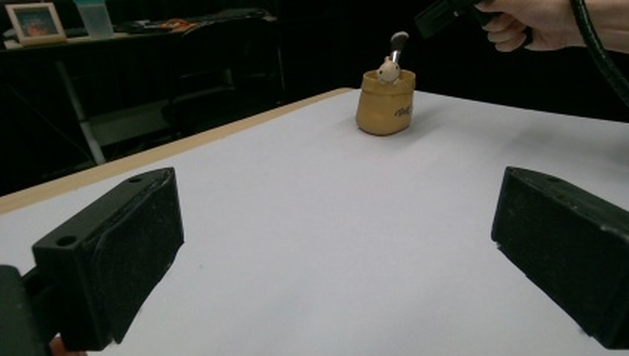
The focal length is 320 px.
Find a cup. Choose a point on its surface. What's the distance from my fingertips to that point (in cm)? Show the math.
Where the fingertips would meet: pixel (343, 183), depth: about 11.2 cm
Cup: pixel (384, 101), depth: about 44.3 cm
Ahead = object depth - fingertip depth = 44.3 - 11.2 = 33.1 cm
Right of the fingertips: about 8.7 cm
Down from the fingertips: about -10.7 cm
Straight-line distance = sqrt(ahead^2 + right^2 + down^2) = sqrt(33.1^2 + 8.7^2 + (-10.7)^2) = 35.9 cm
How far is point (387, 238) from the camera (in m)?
0.278
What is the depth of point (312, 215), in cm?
31.1
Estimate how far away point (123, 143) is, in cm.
167.1
